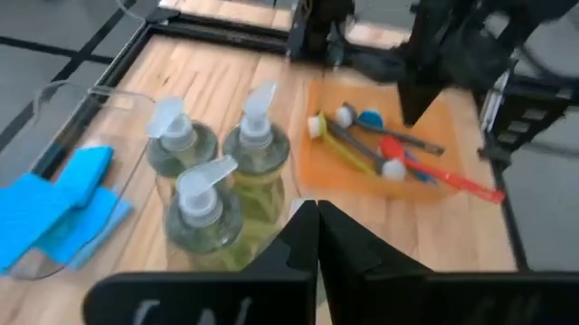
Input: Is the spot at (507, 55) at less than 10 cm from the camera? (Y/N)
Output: N.
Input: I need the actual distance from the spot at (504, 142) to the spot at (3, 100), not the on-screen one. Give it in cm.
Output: 226.5
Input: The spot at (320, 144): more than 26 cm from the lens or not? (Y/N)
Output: Y.
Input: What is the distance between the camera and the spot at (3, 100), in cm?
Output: 155.9
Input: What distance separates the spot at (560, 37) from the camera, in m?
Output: 2.409
